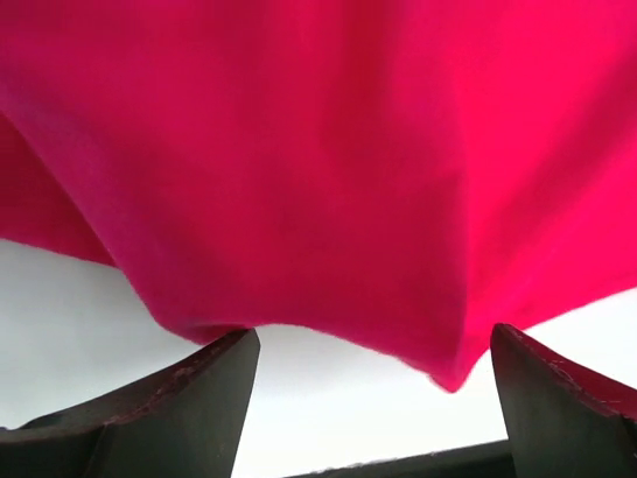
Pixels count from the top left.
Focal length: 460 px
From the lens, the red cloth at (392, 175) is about 0.150 m away.
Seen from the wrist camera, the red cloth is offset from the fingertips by 0.007 m right.
